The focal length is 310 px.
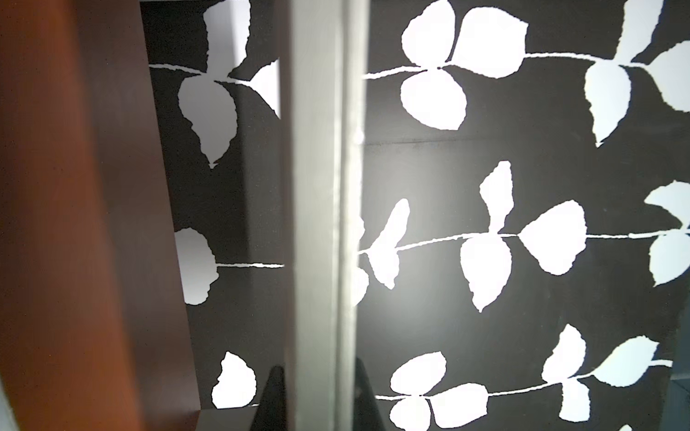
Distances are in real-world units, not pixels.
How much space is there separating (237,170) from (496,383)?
0.480 meters

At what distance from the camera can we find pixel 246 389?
44.2 cm

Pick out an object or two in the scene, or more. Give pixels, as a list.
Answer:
- laptop [320, 174]

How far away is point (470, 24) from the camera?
0.377 m

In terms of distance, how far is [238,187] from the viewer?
37.0cm

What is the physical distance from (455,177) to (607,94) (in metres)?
0.210

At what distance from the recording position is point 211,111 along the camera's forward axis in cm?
34.1

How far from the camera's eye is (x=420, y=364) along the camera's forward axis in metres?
0.479

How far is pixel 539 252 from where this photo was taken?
1.537 ft

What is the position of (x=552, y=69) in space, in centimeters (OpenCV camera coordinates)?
(24.9, -16.8, 40.8)

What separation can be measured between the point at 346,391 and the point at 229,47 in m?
0.366

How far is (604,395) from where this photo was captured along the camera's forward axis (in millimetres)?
552

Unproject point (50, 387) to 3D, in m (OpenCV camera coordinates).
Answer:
(-0.107, 0.059, 0.101)

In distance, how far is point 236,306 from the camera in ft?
1.340

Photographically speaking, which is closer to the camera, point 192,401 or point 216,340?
point 192,401

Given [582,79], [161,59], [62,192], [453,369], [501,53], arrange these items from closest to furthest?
1. [62,192]
2. [161,59]
3. [501,53]
4. [582,79]
5. [453,369]

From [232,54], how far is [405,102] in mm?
210

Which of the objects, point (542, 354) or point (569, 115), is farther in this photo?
point (542, 354)
